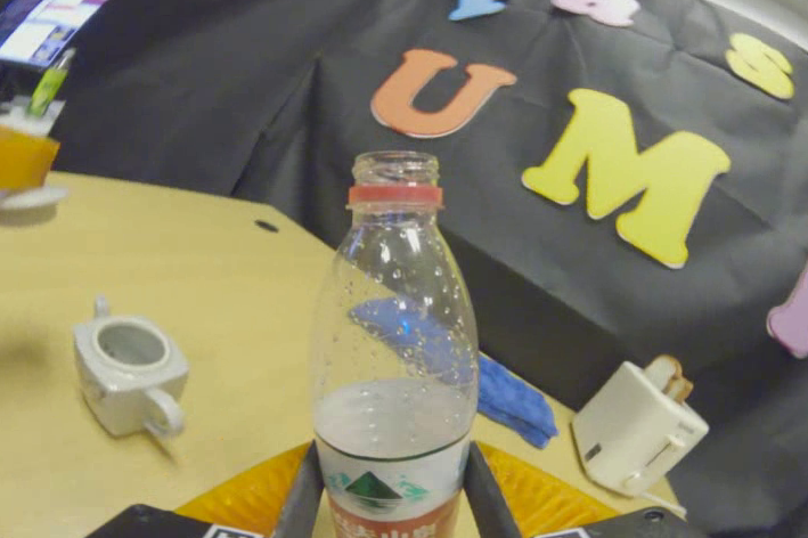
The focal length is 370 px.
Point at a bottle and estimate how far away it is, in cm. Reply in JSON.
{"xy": [393, 340], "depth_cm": 10.9}
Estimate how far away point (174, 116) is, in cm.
80.4
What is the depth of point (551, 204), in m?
0.654
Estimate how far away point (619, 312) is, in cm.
57.5
